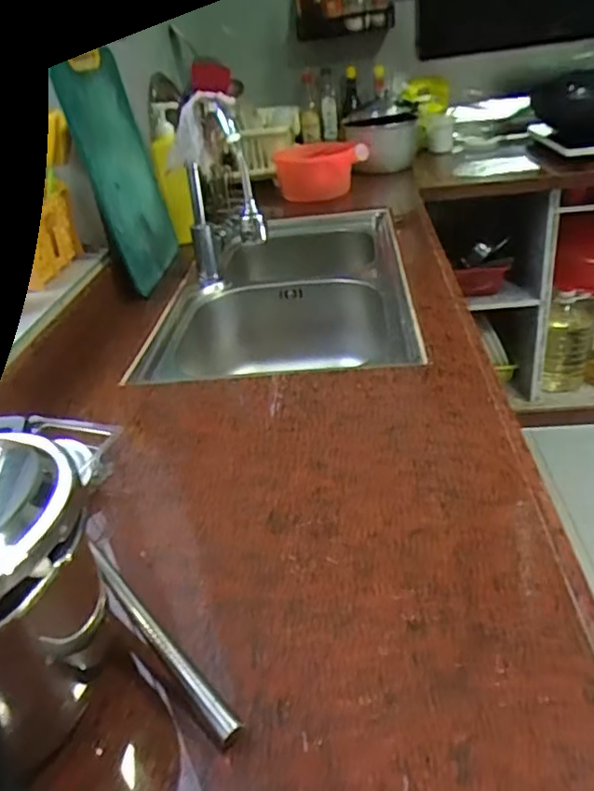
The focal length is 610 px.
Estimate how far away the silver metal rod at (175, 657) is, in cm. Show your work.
Opposite edges: (89, 545), (237, 733)
Physical size ≈ 17.1 cm
Size in the image = √((237 - 89)² + (733 - 545)²) = 239 px
Distance = focal length × physical size / size in the image = 610 × 17.1 / 239 = 43.6 cm
